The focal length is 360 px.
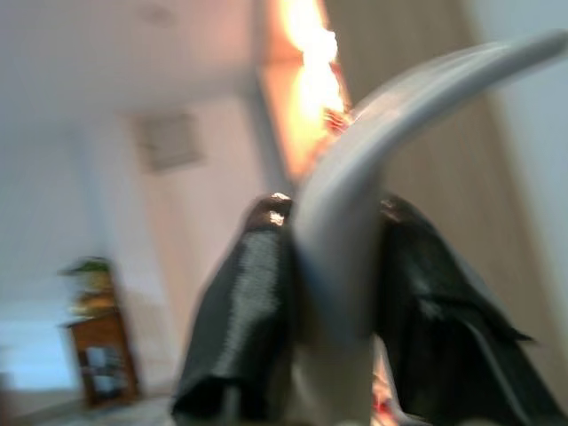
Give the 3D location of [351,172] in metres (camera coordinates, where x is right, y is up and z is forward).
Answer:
(0.011, 0.006, 0.062)

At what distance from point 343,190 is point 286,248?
0.58 inches

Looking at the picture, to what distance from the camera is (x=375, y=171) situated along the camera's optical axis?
63 millimetres

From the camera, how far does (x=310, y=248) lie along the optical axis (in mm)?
68

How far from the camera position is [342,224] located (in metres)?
0.065

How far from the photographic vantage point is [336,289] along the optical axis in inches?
2.80

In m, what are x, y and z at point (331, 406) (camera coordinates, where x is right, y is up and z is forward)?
(0.011, -0.046, 0.085)

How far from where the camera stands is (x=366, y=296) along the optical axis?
7.3 centimetres

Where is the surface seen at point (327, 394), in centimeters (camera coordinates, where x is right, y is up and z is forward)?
(1.0, -4.3, 8.4)

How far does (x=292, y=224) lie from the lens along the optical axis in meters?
0.071

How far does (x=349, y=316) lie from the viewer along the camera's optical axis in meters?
0.074

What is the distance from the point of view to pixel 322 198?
6.6cm

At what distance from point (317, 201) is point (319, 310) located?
0.076ft

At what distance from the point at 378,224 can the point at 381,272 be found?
0.011 meters

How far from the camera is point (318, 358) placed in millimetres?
79
